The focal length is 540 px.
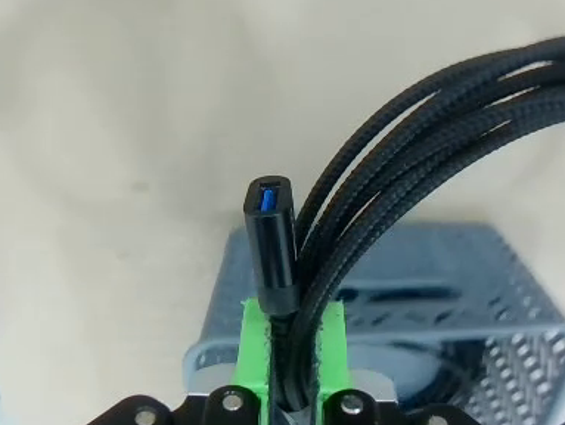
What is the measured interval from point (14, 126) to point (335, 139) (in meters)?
0.22

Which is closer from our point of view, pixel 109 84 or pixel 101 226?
pixel 109 84

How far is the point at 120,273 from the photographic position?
1.272ft

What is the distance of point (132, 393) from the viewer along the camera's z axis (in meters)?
0.45

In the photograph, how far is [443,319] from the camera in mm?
264

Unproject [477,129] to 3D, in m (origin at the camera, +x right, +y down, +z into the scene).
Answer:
(0.043, -0.018, 0.112)

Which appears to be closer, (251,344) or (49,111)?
(251,344)

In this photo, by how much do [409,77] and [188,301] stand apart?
22.7 centimetres

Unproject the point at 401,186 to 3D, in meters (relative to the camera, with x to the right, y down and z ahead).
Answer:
(0.027, -0.006, 0.119)

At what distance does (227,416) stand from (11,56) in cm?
30.4

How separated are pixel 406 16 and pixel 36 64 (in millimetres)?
234

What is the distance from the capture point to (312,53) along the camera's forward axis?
1.013 feet

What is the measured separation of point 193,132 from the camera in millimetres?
334

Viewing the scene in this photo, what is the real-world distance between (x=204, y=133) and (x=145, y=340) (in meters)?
0.19

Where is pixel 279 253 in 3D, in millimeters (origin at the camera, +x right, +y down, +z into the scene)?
(-1, 9, 120)

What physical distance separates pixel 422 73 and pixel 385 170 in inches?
8.50

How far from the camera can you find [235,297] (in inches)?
11.49

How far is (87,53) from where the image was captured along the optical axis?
1.014 feet

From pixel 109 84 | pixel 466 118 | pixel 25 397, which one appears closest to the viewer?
pixel 466 118

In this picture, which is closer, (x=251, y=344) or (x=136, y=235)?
(x=251, y=344)

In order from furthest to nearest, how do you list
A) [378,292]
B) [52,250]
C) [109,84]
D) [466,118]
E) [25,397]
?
1. [25,397]
2. [52,250]
3. [109,84]
4. [378,292]
5. [466,118]

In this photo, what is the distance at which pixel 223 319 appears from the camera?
0.28 meters

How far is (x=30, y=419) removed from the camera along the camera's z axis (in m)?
0.48
